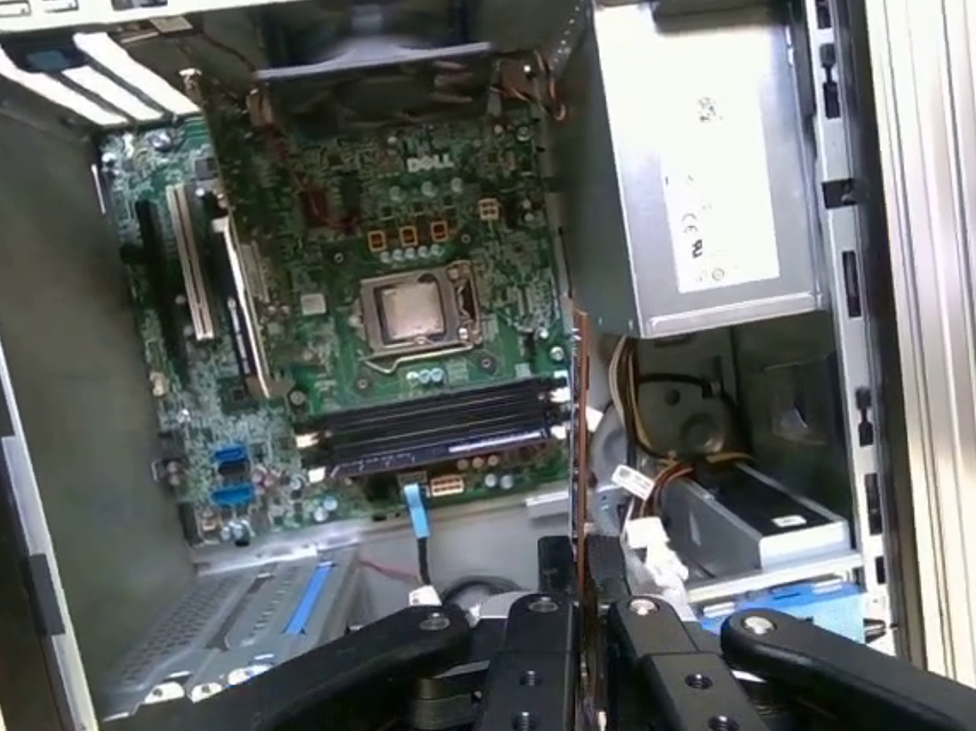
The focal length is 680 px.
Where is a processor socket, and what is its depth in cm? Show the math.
Location: (418, 310)
Endpoints: (364, 319), (476, 303)
Size in pixels = sqrt((476 - 364)**2 + (319 - 303)**2) = 113 px
True size ~ 6.6 cm
Distance from the camera = focal length * true size / size in pixels = 680 * 6.6 / 113 = 39.7 cm
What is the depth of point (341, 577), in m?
0.382
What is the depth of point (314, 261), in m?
0.395
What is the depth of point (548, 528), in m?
0.436
